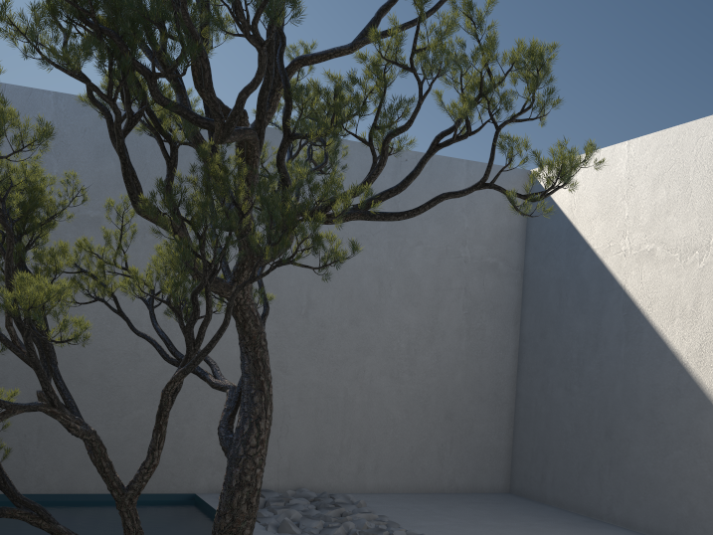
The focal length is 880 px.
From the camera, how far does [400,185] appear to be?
10.2 feet

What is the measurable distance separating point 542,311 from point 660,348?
1.43 meters

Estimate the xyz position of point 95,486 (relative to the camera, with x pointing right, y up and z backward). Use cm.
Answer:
(-183, -154, -606)

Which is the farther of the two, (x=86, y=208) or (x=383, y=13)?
(x=86, y=208)

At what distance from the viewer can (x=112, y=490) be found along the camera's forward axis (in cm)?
328

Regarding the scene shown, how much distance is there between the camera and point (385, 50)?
2.89 meters

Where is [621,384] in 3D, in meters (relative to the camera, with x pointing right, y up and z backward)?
(1.88, -0.83, -6.20)

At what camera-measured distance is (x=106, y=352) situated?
6.17m

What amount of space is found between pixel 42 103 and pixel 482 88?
404cm

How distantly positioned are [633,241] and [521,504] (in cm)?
219

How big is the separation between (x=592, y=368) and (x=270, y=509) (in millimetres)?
2610

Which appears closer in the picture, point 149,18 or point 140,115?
point 149,18

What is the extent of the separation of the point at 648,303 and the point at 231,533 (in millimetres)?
3740

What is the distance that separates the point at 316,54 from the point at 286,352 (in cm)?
364

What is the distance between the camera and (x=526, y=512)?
251 inches

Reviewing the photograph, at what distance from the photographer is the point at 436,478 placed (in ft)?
23.2

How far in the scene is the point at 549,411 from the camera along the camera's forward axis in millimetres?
6946

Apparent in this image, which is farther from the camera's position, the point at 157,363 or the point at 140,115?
the point at 157,363

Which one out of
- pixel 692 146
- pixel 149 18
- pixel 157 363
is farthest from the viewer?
pixel 157 363

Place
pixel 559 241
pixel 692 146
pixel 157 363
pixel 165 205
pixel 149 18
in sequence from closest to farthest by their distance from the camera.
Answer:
pixel 149 18 → pixel 165 205 → pixel 692 146 → pixel 157 363 → pixel 559 241

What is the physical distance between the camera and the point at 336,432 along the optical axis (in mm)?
6776

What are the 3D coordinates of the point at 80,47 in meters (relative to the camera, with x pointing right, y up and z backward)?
(-0.77, 0.61, -2.55)

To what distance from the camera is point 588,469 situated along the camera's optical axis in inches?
253
